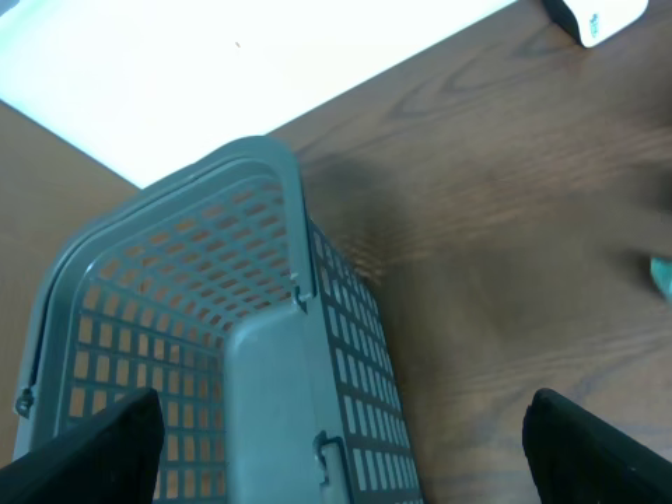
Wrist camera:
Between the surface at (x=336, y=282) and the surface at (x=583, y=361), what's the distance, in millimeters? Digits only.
272
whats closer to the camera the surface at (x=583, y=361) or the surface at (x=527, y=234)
surface at (x=583, y=361)
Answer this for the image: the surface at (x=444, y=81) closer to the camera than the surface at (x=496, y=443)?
No.
